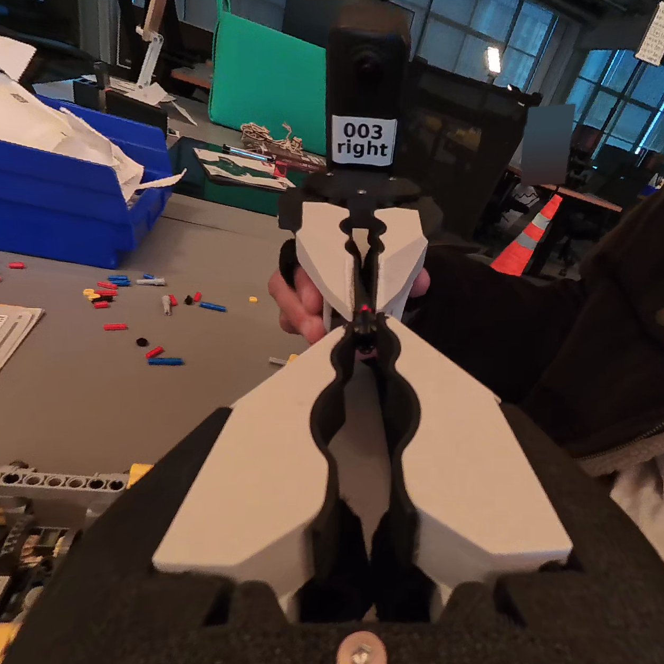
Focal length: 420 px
[INFO] depth to the small red pin at (363, 307): 16 centimeters
[INFO] sensor-to-spot at (381, 216) distance: 23 centimeters
[INFO] farther target (the spot at (101, 183), the spot at (0, 29)): The spot at (0, 29)
[INFO] closer to viewer the spot at (284, 246) vs the spot at (489, 270): The spot at (284, 246)
[INFO] 3D distance between the small red pin at (363, 307) and the spot at (146, 551): 11 centimeters
